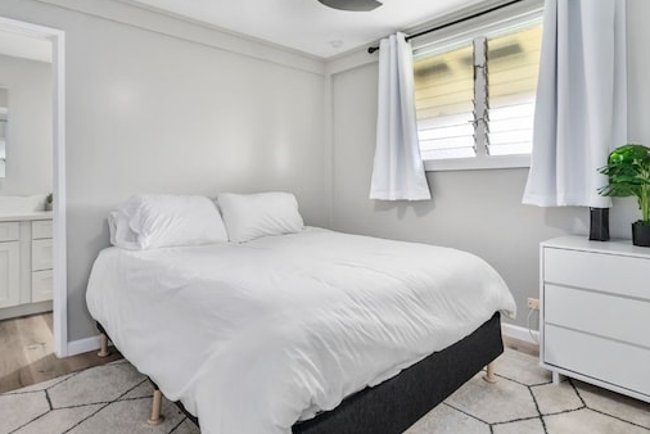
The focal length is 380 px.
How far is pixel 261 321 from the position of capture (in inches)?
48.8

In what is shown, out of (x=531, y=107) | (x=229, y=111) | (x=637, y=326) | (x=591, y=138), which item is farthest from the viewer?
(x=229, y=111)

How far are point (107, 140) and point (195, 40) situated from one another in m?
1.09

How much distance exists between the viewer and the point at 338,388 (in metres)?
1.24

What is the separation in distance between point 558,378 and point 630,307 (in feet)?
1.84

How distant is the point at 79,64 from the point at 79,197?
0.89 m

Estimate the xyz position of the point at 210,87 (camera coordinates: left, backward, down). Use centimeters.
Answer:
(97, -315, -109)

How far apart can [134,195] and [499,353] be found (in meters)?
2.49

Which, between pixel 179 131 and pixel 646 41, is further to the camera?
pixel 179 131

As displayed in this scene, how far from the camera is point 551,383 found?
2194 mm

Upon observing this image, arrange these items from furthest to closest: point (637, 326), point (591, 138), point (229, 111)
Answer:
1. point (229, 111)
2. point (591, 138)
3. point (637, 326)

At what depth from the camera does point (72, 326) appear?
254 cm

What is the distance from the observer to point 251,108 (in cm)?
344

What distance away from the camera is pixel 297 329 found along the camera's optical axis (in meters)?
1.21

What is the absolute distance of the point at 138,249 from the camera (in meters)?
2.32

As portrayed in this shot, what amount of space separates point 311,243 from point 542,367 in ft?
5.04

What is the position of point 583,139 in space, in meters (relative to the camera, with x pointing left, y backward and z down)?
(-1.56, -2.35, -0.47)

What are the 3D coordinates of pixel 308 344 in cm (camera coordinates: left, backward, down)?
(5, -120, 39)

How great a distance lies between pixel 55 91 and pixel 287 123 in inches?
75.8

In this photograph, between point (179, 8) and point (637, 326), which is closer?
point (637, 326)

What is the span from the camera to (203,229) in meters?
2.59

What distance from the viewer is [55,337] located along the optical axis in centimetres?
251
